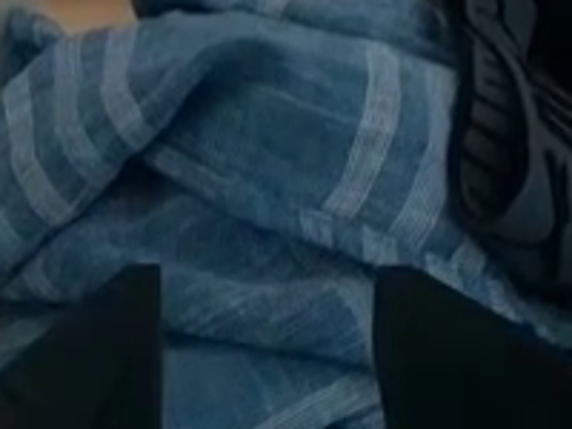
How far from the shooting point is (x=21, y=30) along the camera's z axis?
0.925 ft

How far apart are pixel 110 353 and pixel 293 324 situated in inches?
4.87

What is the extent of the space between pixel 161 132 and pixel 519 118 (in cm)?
8.2

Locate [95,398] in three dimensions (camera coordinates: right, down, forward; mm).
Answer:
(-15, 14, 72)

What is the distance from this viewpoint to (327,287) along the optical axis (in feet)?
0.665

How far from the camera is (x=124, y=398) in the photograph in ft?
0.255

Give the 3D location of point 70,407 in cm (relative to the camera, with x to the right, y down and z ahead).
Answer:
(-1.7, 1.5, 7.1)

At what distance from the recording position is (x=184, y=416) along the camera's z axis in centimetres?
20.2

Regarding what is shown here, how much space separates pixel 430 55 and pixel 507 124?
5.3cm

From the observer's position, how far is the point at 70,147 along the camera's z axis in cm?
22.9

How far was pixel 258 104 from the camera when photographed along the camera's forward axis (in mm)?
207

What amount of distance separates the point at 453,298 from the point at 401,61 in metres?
0.123

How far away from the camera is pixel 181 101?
0.214m

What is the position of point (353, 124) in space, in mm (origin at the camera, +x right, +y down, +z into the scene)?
(14, -20, 202)

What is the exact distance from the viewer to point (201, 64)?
0.687 feet

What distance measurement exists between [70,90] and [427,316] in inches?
6.47

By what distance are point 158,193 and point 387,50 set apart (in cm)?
6.5

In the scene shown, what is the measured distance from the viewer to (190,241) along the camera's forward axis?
0.217 meters
